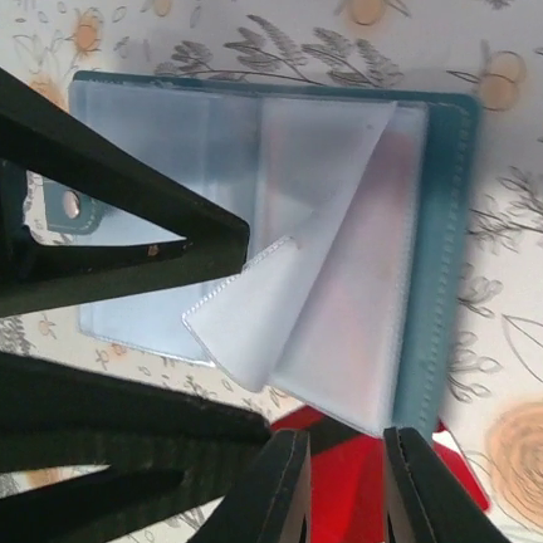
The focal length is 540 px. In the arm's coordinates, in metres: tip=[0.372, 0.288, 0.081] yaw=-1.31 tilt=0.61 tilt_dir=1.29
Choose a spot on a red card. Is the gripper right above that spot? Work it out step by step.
Red card: pixel (346, 451)
Going straight down, the gripper lands at: (485, 352)
Offset right in the image ≈ -0.048 m
Offset up in the image ≈ -0.043 m
Image right, in the arm's axes = (cos(yaw), sin(yaw)) = (cos(-1.31), sin(-1.31)) = (0.258, -0.966)
Image up, in the arm's axes = (-sin(yaw), cos(yaw)) = (0.966, 0.258)
Move = offset right × image right + offset up × image up = -0.048 × (0.258, -0.966) + (-0.043) × (0.966, 0.258) = (-0.054, 0.035) m
Target = tip + move = (0.372, 0.288) + (-0.054, 0.035) = (0.318, 0.323) m
Distance to move = √((-0.054)² + 0.035²) = 0.064 m
Lined up (within 0.02 m)? 0.064 ≥ 0.02, so no
